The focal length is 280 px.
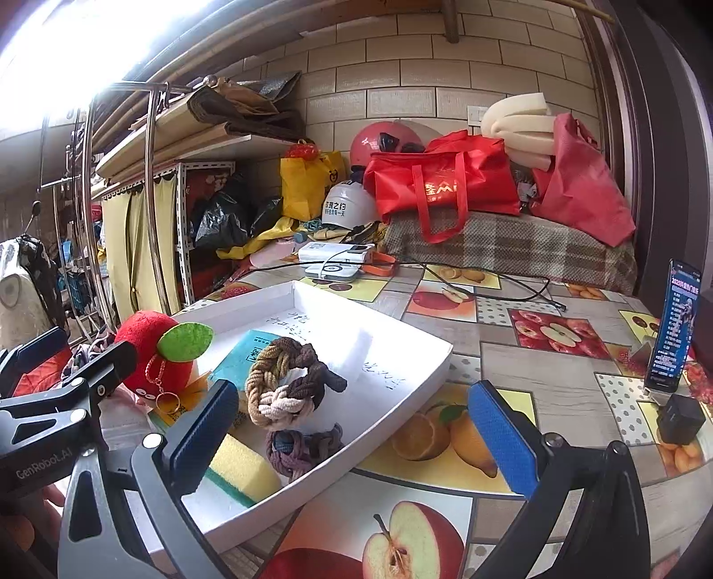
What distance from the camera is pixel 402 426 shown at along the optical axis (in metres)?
0.202

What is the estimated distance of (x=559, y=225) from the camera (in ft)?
1.773

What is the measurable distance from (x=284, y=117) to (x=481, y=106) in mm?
764

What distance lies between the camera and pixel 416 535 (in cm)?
11.6

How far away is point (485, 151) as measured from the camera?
55.5 cm

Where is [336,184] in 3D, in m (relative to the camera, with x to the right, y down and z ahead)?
(-0.059, -0.417, 0.913)

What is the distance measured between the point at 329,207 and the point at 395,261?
0.386m

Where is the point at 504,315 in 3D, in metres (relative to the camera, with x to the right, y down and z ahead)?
(0.231, 0.020, 0.376)

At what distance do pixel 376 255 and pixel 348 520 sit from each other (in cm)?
51.8

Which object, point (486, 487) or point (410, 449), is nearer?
point (486, 487)

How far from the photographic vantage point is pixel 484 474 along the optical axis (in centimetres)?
15.1

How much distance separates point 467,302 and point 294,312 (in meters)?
0.269

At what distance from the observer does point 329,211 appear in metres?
0.856

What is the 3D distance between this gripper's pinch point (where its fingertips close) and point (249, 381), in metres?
0.067

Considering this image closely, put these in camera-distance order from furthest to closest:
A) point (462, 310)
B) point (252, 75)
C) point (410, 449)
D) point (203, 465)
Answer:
point (252, 75), point (462, 310), point (410, 449), point (203, 465)

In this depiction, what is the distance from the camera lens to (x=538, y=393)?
0.719 ft

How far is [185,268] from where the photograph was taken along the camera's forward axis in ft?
3.037

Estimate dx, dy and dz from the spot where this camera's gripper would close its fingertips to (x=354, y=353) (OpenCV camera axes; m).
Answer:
(0.000, 0.001, 0.069)

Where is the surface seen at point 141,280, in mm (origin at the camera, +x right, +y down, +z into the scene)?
(-1073, -111, 1089)

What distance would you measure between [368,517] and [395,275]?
0.457 m

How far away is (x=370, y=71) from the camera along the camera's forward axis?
2.709ft

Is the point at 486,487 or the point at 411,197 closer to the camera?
the point at 486,487

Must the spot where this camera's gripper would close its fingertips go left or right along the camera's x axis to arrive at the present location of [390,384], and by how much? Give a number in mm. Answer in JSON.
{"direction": "right", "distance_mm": 34}

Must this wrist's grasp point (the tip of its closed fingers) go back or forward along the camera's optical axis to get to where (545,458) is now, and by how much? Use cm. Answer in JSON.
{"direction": "back", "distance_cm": 7.5}

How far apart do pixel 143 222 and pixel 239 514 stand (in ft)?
4.463

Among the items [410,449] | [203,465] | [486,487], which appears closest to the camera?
[203,465]

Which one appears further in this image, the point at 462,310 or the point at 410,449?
the point at 462,310
